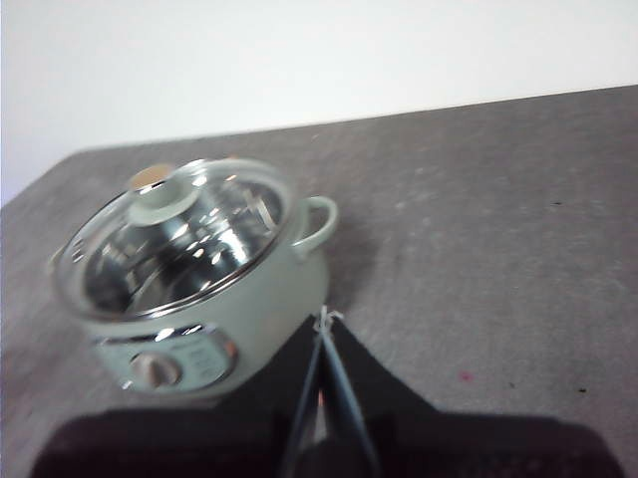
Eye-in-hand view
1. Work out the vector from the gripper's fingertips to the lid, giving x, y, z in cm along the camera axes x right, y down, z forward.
(-15.8, -3.7, 38.5)
